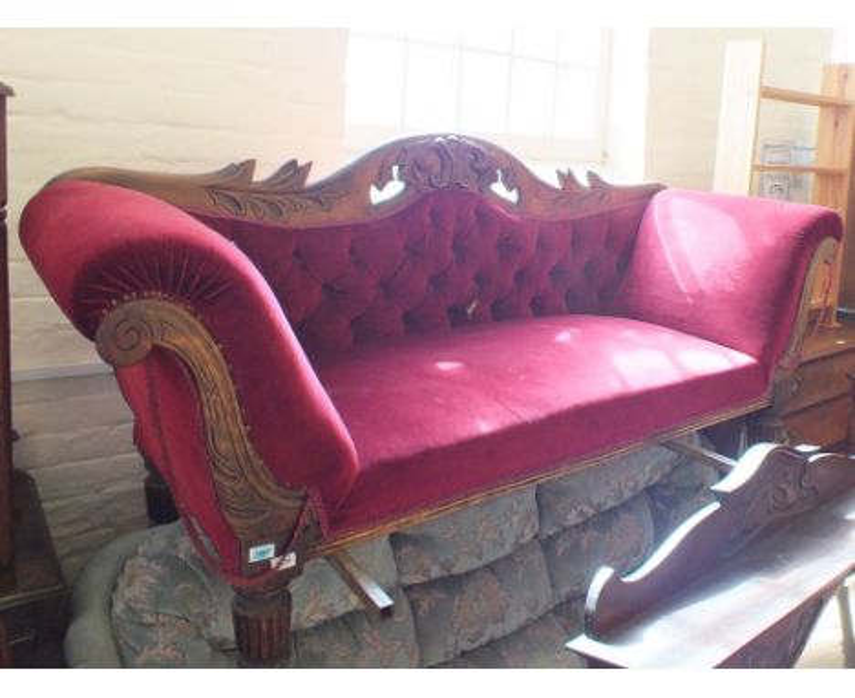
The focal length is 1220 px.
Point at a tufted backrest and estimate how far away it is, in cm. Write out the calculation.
Position in the image: (435, 269)
Endpoints: (267, 280), (629, 254)
Size in the image = sqrt((629 - 267)^2 + (280 - 254)^2) = 363 px
Real size ≈ 109.9 cm
Distance from the camera = focal length * real size / size in the image = 1220 * 109.9 / 363 = 369.4 cm
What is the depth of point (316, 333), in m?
3.451
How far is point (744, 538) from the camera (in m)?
2.839
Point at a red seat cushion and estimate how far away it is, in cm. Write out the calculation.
Position in the image: (516, 402)
Endpoints: (351, 435), (753, 359)
Size in the image = sqrt((753 - 351)^2 + (435 - 359)^2) = 409 px
Real size ≈ 107.3 cm
Distance from the camera = focal length * real size / size in the image = 1220 * 107.3 / 409 = 320.1 cm
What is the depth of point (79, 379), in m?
3.420
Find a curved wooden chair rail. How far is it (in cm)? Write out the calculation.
Position in the image: (375, 178)
Endpoints: (57, 178), (660, 189)
Size in the image = sqrt((660 - 57)^2 + (189 - 178)^2) = 603 px
Real size ≈ 174.0 cm
Distance from the camera = focal length * real size / size in the image = 1220 * 174.0 / 603 = 352.0 cm
